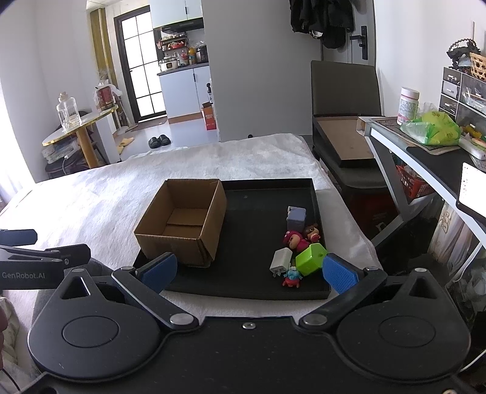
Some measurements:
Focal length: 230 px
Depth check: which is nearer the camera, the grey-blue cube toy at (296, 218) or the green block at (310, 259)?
green block
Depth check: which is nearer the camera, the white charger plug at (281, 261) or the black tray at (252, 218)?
white charger plug
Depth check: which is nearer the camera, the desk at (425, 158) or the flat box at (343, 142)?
desk
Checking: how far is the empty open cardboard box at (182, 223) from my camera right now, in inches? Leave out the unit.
21.5
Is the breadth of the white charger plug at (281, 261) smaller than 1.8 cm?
no
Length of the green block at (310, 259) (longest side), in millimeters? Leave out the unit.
65
